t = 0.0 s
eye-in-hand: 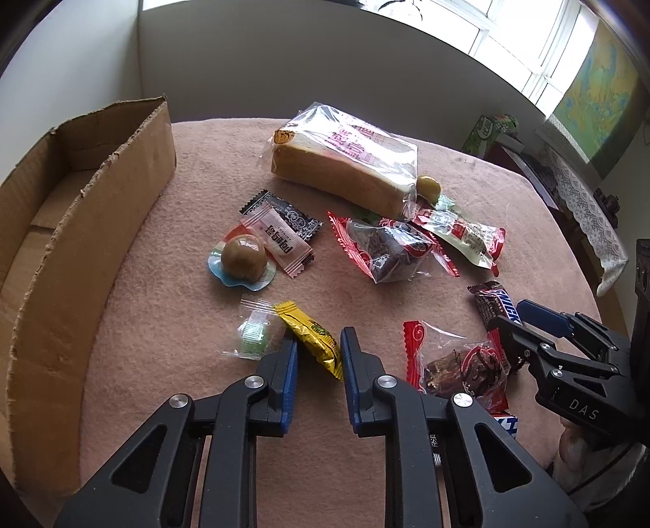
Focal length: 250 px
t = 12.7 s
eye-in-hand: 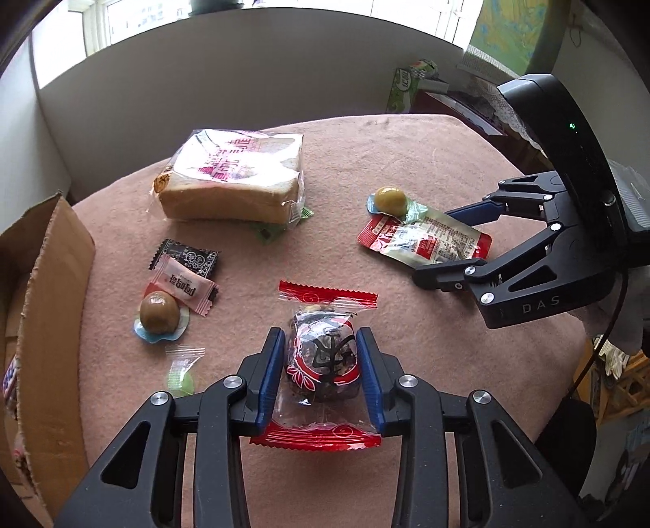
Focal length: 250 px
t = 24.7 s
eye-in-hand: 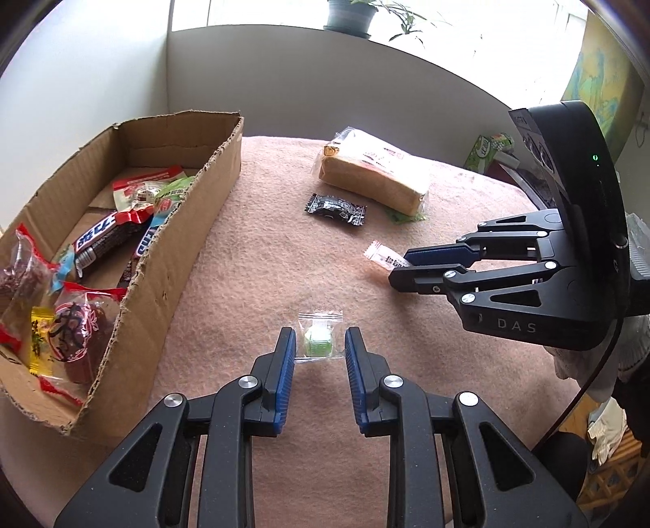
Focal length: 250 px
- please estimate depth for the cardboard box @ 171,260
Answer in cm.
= 11.1
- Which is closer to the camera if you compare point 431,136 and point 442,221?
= point 442,221
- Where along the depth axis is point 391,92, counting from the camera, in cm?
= 61.0
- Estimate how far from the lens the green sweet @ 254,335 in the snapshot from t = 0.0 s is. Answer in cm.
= 11.2
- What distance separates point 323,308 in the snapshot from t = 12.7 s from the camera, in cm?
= 12.5
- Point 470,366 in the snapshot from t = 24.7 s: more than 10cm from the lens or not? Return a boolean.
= True
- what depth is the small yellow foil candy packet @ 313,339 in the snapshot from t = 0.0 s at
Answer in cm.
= 10.7
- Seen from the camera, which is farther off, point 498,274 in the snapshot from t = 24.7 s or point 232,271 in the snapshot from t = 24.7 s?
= point 232,271 in the snapshot from t = 24.7 s
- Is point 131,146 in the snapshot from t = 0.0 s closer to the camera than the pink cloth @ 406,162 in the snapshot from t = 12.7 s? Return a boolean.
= True
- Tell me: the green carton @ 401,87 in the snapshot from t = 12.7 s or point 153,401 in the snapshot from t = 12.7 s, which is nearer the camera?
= point 153,401 in the snapshot from t = 12.7 s
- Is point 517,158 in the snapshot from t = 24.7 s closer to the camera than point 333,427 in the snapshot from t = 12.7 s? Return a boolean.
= False
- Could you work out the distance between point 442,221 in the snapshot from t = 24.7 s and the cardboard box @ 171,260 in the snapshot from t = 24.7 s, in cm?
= 25.9
